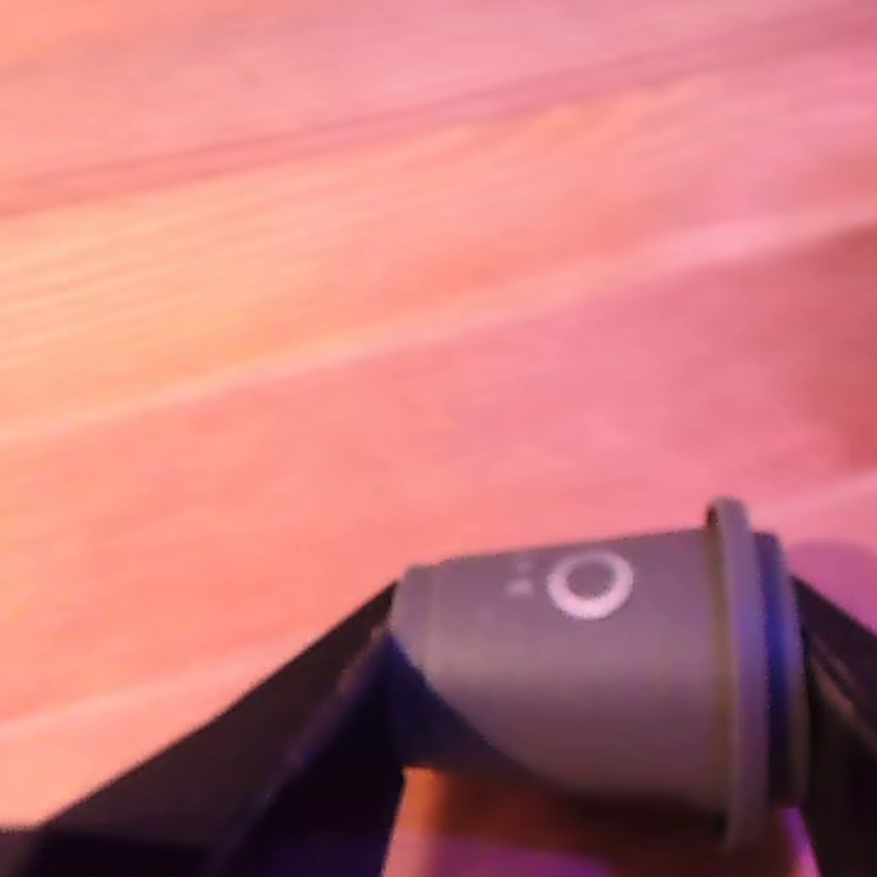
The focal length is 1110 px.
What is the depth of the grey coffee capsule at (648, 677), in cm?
11.0
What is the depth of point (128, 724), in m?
0.147
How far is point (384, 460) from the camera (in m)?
0.170
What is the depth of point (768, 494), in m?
0.165
